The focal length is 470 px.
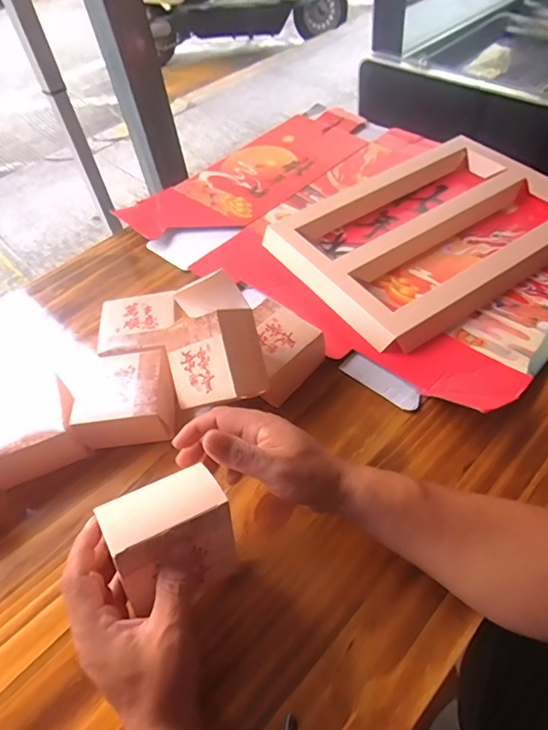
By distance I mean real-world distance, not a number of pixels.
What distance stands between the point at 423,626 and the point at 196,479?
0.724 ft

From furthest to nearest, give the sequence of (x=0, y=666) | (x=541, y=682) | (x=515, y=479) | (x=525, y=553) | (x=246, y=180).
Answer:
1. (x=246, y=180)
2. (x=541, y=682)
3. (x=515, y=479)
4. (x=0, y=666)
5. (x=525, y=553)

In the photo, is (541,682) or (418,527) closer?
(418,527)

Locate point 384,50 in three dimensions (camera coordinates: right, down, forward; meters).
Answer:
(0.353, -1.000, 1.523)

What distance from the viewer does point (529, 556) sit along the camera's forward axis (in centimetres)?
32.6

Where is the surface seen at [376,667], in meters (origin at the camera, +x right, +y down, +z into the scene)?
(0.081, 0.240, 0.355)

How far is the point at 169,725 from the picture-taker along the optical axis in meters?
0.285

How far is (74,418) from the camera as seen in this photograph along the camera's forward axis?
18.56 inches

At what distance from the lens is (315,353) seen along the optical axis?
508mm

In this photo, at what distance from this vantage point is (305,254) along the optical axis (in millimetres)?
633

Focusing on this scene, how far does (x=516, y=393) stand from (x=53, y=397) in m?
0.485

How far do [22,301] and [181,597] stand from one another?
541 mm

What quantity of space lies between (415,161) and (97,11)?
677 mm

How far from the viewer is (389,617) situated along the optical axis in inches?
14.65

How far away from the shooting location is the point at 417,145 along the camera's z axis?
32.39 inches

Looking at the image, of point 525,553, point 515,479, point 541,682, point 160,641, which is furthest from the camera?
point 541,682

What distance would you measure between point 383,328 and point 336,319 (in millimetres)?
65

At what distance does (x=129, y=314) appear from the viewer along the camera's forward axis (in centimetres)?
56.2

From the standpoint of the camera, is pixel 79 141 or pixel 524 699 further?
pixel 79 141

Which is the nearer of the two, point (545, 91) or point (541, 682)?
point (541, 682)

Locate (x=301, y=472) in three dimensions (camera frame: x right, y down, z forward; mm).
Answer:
(20, 80, 340)

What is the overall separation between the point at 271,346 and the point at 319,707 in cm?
32.6

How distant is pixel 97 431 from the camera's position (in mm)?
472
